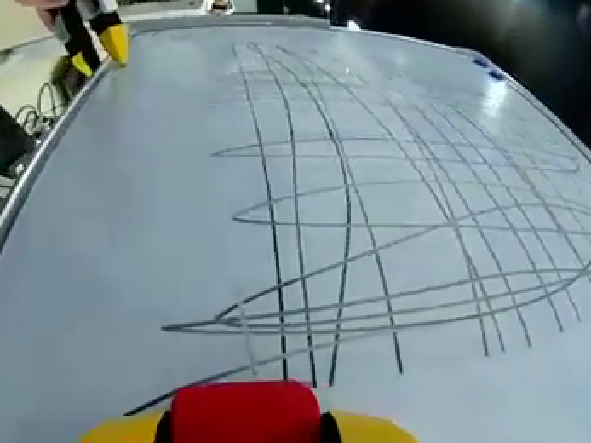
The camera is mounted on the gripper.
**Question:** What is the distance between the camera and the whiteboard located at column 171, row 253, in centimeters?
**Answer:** ~17.0 centimeters

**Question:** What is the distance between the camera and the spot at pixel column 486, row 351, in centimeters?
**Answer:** ~14.9 centimeters

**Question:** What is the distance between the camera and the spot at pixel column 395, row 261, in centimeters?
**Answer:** ~18.3 centimeters

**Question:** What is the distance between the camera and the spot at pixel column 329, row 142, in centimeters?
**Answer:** ~25.6 centimeters

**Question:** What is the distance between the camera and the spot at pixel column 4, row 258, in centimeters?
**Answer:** ~15.3 centimeters

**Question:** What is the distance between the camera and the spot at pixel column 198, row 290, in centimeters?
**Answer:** ~15.7 centimeters

